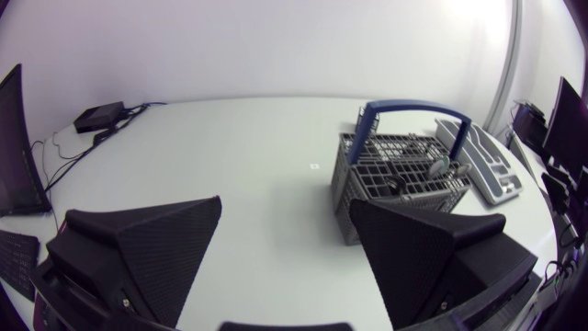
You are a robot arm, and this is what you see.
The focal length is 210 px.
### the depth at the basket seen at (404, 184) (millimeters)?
242 mm

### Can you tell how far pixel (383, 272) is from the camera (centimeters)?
7 cm

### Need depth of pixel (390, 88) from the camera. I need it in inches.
30 in

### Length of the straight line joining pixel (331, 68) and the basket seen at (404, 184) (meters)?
0.58 m

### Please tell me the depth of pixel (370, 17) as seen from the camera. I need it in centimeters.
59 cm

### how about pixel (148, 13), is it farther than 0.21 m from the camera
yes

